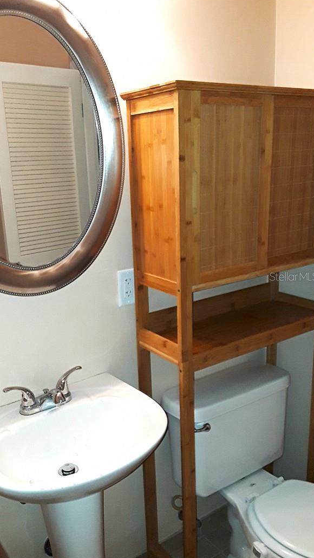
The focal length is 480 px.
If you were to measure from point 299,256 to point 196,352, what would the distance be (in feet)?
1.72

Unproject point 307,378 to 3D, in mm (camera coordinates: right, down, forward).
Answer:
(644, 426, 2049)

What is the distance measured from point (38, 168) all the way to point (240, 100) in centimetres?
61

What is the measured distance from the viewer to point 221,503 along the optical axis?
2.19 meters

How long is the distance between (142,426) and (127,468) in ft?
0.69

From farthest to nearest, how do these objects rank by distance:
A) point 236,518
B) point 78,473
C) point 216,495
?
1. point 216,495
2. point 236,518
3. point 78,473

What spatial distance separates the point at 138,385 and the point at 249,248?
644 millimetres

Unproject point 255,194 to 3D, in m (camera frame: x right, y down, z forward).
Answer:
(0.31, -0.27, 1.52)

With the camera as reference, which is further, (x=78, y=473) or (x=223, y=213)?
(x=223, y=213)

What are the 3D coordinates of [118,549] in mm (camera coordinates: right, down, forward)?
(-148, 1034, 1837)

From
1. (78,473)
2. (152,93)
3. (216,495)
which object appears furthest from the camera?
(216,495)

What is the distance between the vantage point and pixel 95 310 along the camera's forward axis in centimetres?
159

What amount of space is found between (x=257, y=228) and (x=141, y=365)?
62cm

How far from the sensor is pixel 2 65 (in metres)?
1.26

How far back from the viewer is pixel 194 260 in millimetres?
1385

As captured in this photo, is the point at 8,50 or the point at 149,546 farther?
the point at 149,546

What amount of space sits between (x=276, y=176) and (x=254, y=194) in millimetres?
109

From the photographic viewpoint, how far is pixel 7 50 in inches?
49.9

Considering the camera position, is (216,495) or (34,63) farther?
(216,495)

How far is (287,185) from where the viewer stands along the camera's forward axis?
5.21 ft

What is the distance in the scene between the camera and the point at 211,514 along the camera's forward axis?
2.16 metres

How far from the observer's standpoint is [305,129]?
62.4 inches

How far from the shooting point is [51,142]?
1.37 m
